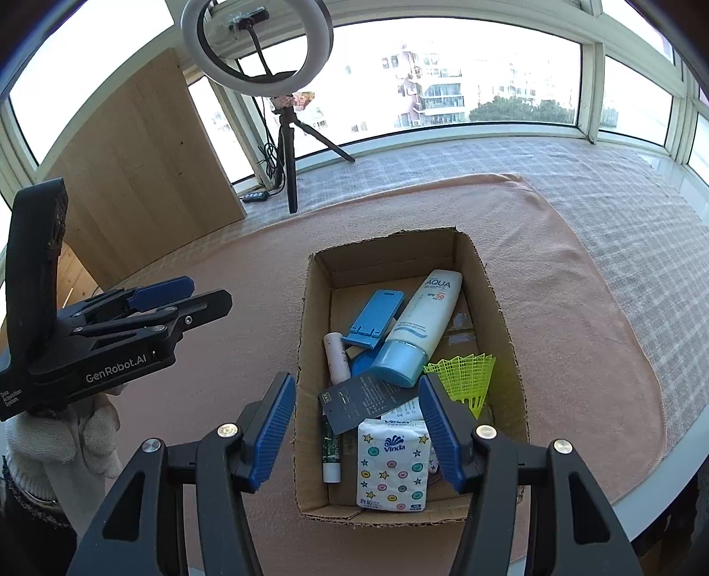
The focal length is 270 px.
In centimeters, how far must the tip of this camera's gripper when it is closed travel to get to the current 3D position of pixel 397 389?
10.6

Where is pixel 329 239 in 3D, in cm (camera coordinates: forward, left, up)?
(38.9, 3.8, 9.9)

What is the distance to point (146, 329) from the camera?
0.332 ft

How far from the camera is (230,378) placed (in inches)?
11.76

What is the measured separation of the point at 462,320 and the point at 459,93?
54.4 centimetres

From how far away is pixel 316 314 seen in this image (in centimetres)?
27.2

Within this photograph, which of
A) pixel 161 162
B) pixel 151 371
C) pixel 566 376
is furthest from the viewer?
pixel 161 162

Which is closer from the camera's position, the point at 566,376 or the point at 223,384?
the point at 566,376

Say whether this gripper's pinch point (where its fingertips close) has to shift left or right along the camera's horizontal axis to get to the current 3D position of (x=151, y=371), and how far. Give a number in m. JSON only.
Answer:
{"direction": "left", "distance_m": 0.097}

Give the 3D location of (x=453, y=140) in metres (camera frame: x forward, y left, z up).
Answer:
(0.507, -0.221, 0.379)

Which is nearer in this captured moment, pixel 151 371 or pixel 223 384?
pixel 151 371

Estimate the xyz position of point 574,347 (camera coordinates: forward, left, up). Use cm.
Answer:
(22.0, -23.2, -4.3)

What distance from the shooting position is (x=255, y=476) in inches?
2.43

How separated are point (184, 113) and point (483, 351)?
0.578m

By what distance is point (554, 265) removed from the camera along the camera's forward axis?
275 millimetres

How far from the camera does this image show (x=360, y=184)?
0.464 m

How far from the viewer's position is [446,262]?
0.971 feet

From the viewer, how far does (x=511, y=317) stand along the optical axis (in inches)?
10.22

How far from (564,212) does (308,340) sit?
1.407 ft

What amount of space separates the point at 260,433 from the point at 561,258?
373 millimetres

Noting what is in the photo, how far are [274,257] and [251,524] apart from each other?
0.360 meters

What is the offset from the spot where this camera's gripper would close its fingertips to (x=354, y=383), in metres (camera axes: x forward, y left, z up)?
(0.108, 0.002, -0.031)

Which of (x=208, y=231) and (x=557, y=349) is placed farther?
(x=208, y=231)

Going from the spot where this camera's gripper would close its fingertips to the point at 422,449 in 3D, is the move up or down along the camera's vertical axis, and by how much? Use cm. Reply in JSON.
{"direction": "down", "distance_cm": 6.3}

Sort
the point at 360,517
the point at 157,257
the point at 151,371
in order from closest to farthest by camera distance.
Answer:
1. the point at 151,371
2. the point at 360,517
3. the point at 157,257

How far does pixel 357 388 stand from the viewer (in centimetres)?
23.3

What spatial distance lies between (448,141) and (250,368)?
1.953 feet
